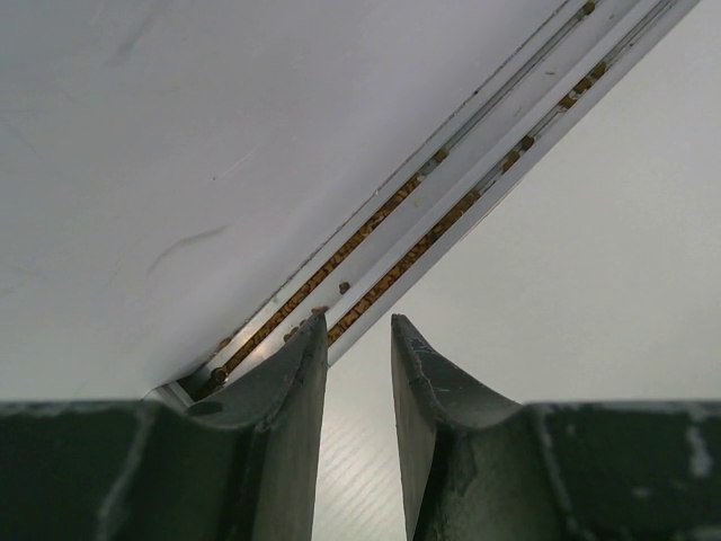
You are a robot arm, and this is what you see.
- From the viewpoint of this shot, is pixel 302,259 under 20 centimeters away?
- No
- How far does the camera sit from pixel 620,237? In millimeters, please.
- 268 millimeters from the camera.
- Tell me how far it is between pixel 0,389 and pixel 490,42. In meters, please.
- 0.296 meters or so.
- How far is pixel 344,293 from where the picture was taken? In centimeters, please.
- About 32.4 centimeters from the camera.
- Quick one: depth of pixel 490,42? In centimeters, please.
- The camera is 26.7 centimeters from pixel 490,42.
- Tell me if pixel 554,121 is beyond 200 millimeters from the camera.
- Yes
